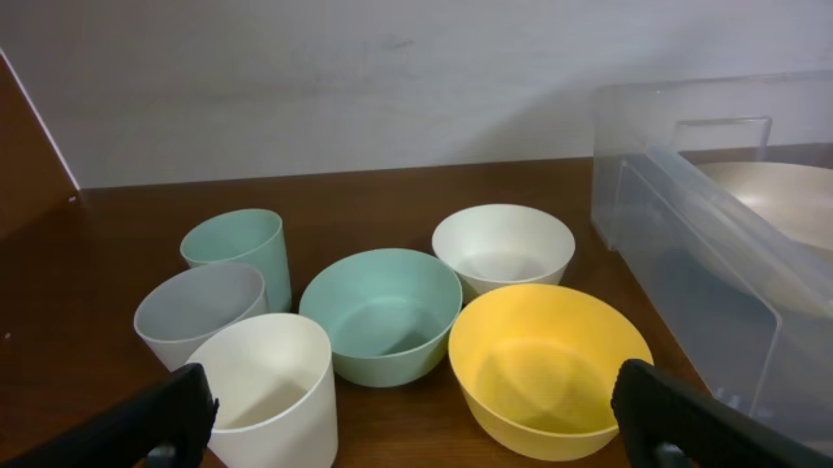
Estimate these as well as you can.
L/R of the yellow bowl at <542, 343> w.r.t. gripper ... right
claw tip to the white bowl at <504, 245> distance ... 0.334 m
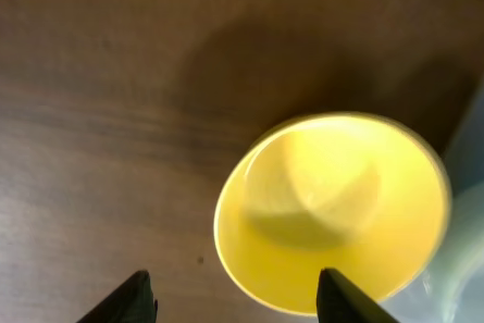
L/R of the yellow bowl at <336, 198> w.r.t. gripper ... right
